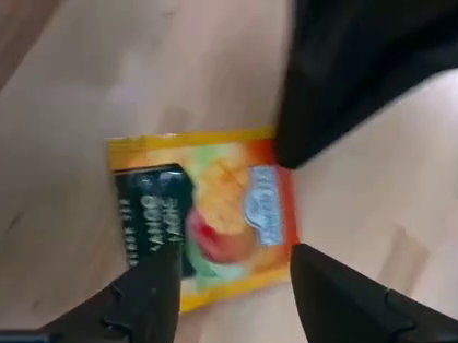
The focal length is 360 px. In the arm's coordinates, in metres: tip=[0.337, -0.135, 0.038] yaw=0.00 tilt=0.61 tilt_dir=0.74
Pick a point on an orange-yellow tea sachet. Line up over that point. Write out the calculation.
Orange-yellow tea sachet: at (203, 223)
Where the gripper would land: (202, 252)
Error right in the image ≈ 0.000 m
Error up in the image ≈ 0.011 m
Image right, in the arm's axes = (cos(yaw), sin(yaw)) = (cos(0.00), sin(0.00)) = (1.000, 0.000)
Image up, in the arm's axes = (-sin(yaw), cos(yaw)) = (0.000, 1.000)
Move = error right * image right + error up * image up = 0.000 * (1.000, 0.000) + 0.011 * (0.000, 1.000) = (0.000, 0.011) m
New position = tip + move = (0.337, -0.135) + (0.000, 0.011) = (0.337, -0.124) m
Length of the move = sqrt(0.000^2 + 0.011^2) = 0.011 m
Lined up to begin with (within 0.02 m)? 0.011 < 0.02, so yes
